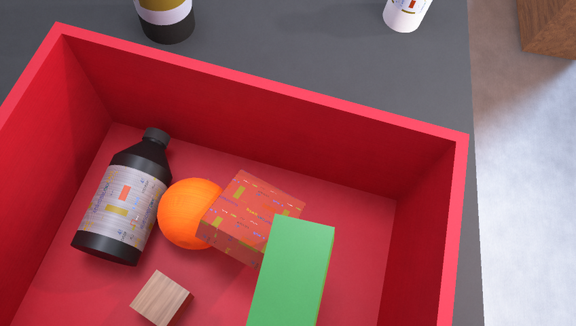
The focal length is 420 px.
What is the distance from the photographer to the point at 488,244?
1.18 m

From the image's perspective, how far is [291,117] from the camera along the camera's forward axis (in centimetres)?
42.3

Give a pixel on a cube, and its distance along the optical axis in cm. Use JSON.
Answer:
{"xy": [162, 300], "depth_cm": 42.5}

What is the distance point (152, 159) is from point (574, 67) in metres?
1.56

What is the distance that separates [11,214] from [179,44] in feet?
1.05

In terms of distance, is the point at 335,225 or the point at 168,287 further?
the point at 335,225

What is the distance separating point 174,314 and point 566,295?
1147 millimetres

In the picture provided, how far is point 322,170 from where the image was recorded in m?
0.51

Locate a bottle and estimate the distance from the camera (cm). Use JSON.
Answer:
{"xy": [126, 202], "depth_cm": 43.7}

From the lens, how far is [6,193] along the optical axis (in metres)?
0.38

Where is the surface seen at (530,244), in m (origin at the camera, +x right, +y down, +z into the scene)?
(0.683, 0.229, 1.196)

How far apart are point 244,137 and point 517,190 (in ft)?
3.51

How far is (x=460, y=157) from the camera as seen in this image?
378mm

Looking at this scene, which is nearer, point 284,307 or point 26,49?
point 284,307

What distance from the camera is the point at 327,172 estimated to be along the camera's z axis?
51.5cm

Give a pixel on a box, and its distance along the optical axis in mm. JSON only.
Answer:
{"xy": [246, 218], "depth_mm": 407}

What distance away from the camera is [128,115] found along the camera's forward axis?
51.9cm

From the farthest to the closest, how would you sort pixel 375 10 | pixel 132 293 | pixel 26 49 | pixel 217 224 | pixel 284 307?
pixel 375 10, pixel 26 49, pixel 132 293, pixel 217 224, pixel 284 307

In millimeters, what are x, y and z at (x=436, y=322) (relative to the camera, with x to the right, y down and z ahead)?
(112, 121, 321)

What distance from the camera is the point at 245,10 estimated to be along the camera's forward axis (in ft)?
2.11
